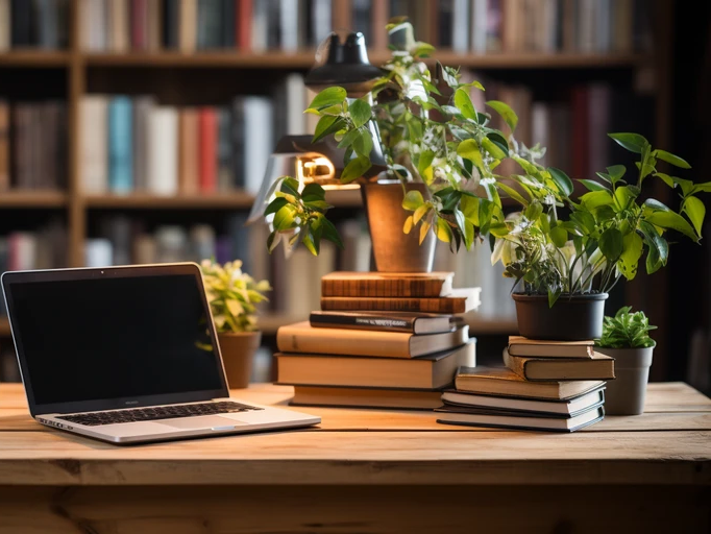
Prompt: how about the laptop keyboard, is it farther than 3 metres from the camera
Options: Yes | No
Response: No

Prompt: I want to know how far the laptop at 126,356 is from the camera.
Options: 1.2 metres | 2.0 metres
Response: 2.0 metres

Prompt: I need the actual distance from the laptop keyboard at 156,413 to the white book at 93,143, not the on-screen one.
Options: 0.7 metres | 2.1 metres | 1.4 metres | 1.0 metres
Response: 1.4 metres

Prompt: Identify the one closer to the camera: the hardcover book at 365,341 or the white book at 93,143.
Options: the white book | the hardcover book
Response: the hardcover book

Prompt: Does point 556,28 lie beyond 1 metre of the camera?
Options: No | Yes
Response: Yes

